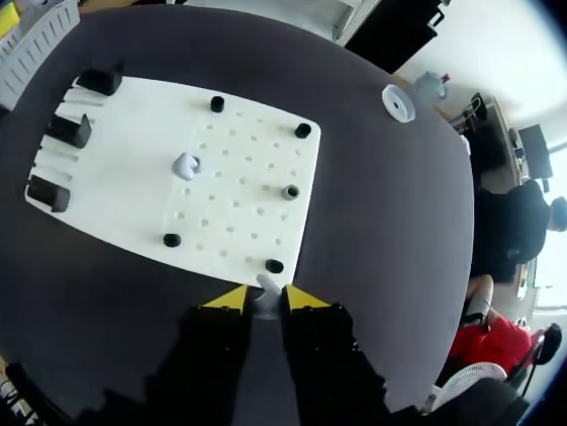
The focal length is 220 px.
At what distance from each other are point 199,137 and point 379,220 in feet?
0.640

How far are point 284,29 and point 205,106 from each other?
18.6 cm

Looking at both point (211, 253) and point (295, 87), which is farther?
point (295, 87)

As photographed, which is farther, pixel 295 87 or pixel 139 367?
pixel 295 87

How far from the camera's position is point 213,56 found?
18.2 cm

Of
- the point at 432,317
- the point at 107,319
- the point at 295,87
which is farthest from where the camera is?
the point at 432,317

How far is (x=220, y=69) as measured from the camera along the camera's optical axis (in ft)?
0.598

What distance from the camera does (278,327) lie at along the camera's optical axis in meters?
0.169

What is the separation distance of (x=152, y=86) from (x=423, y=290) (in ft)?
1.309

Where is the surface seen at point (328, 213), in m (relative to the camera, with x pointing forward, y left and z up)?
(0.196, -0.042, 0.000)

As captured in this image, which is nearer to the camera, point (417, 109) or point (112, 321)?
point (112, 321)

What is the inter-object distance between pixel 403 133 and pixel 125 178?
0.331 metres

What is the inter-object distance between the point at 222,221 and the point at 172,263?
0.053 m

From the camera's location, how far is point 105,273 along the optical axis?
128 mm

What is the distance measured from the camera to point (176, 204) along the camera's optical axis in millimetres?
151

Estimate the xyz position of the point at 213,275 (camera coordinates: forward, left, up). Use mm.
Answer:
(155, 54, -49)

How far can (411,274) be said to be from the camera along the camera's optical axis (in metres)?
0.224

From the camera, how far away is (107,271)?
129 mm

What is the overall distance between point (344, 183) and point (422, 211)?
0.135m

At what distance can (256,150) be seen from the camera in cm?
17.6

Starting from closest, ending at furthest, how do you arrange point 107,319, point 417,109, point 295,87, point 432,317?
point 107,319
point 295,87
point 432,317
point 417,109

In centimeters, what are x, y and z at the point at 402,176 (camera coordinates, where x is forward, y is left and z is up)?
(23.7, -15.0, 4.5)

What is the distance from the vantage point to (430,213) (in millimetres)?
248
